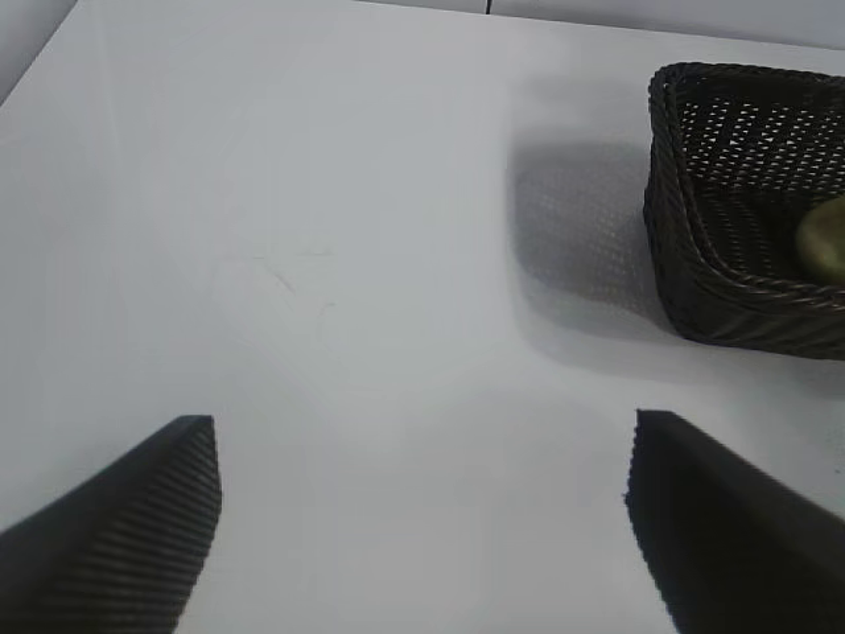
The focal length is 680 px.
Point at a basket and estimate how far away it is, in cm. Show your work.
Position in the image: (749, 138)
Opposite edges: (744, 66), (744, 346)
Apparent size = 346 - 66 = 280 px
Real size ~ 18.7 cm
Distance from the camera = focal length * real size / apparent size = 680 * 18.7 / 280 = 45.4 cm
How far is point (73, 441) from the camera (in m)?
0.361
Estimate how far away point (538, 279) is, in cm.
46.5
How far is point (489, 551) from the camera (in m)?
0.347
